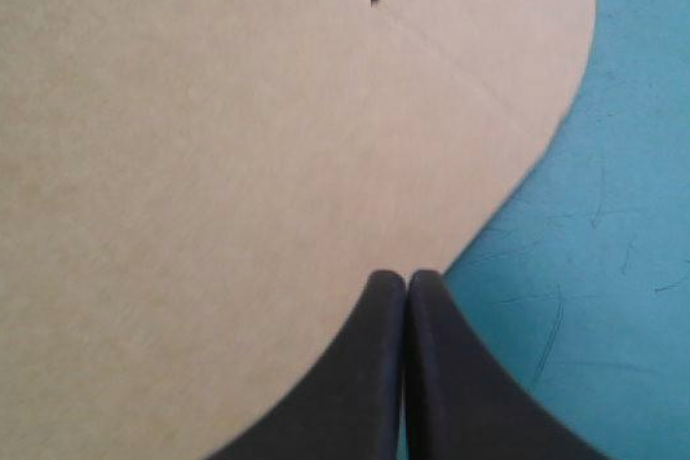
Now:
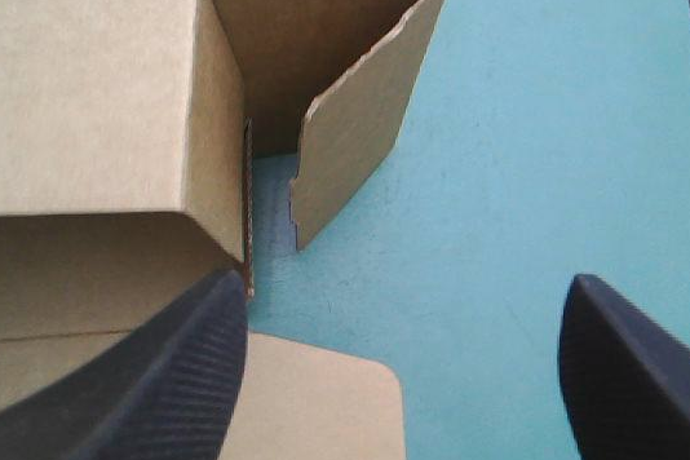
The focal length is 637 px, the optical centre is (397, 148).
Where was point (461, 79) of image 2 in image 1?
out of view
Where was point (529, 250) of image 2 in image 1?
out of view
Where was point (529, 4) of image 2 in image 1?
out of view
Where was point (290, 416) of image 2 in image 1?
[513, 163]
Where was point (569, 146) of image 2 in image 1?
out of view
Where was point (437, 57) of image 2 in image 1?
out of view
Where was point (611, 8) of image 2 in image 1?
out of view
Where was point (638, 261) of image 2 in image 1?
out of view
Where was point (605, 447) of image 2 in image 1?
on the gripper
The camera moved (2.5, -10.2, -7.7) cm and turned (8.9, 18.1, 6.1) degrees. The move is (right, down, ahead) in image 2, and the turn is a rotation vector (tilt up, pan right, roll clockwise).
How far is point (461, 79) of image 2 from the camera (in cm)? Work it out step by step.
In image 1: out of view, so can't triangulate
Depth by eye ≈ 45.5 cm
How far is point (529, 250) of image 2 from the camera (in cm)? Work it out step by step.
In image 1: out of view, so can't triangulate
Depth by eye ≈ 42.3 cm
